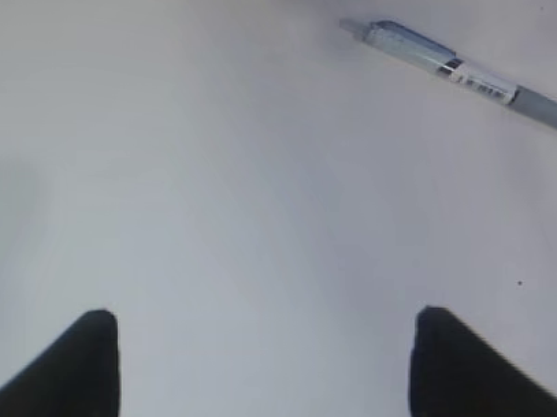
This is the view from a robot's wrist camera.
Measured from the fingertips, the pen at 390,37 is 10 inches away.
